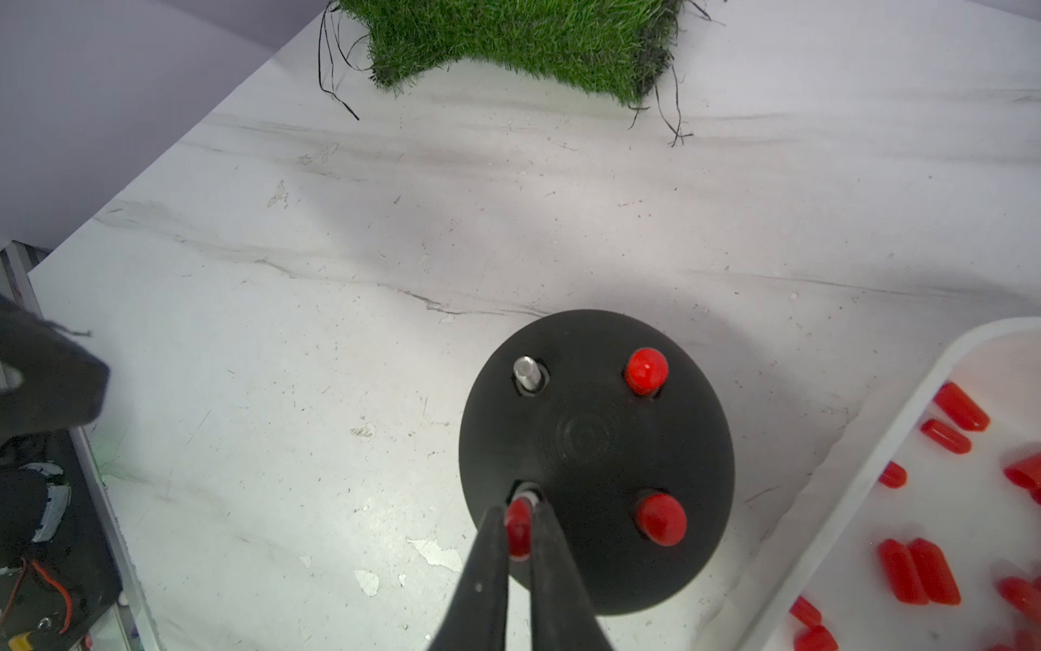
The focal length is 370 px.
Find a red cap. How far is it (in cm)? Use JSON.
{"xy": [648, 364], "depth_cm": 11.4}
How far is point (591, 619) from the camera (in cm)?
6.1
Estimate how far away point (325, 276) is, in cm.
30.9
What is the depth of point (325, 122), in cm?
37.3
